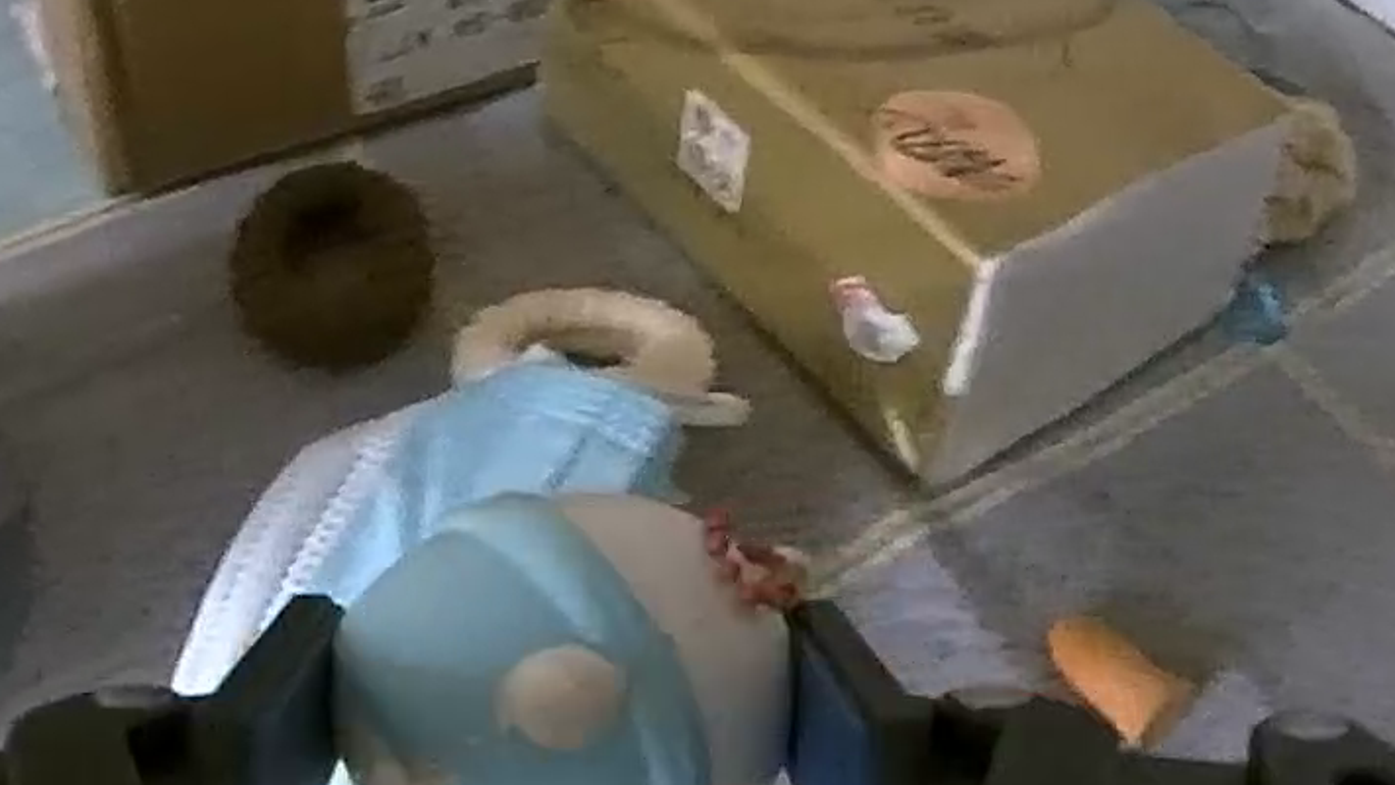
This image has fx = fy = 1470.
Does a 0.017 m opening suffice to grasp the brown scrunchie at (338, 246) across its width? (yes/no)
no

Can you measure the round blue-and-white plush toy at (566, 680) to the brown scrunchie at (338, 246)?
They're about 0.182 m apart.

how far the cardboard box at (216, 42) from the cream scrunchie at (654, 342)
Estimated: 0.112 m.

